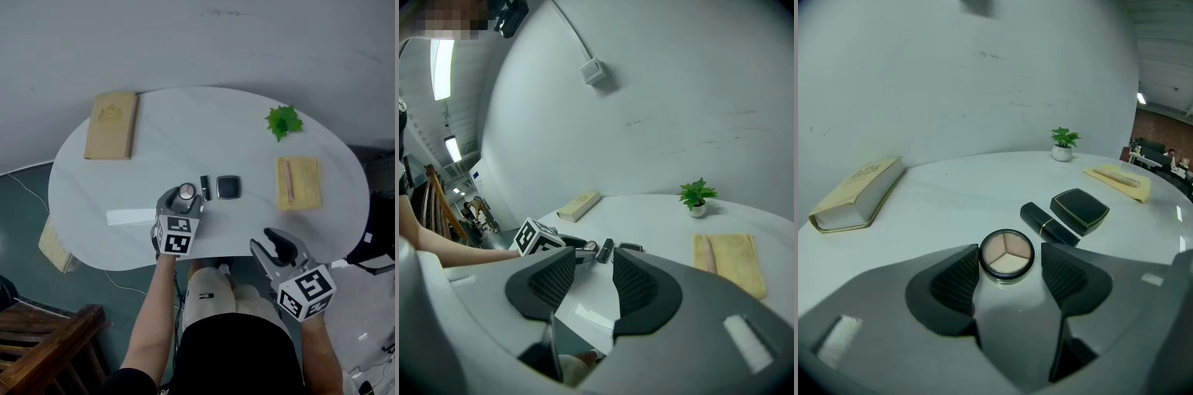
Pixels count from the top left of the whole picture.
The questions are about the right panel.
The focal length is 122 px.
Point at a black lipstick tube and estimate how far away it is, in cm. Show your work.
Position in the image: (1049, 224)
Edges: (1040, 236), (1054, 218)
Apparent size = sqrt((1054 - 1040)^2 + (236 - 218)^2) = 23 px
Real size ≈ 2.4 cm
Distance = focal length * real size / apparent size = 122 * 2.4 / 23 = 12.7 cm
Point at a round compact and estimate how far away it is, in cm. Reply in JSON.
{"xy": [1006, 252], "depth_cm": 9.9}
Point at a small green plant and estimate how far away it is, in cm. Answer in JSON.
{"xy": [1063, 142], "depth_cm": 31.3}
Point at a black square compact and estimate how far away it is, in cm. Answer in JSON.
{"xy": [1080, 209], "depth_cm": 14.4}
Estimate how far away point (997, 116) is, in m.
0.366
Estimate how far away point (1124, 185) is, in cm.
22.5
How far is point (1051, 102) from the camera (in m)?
0.436
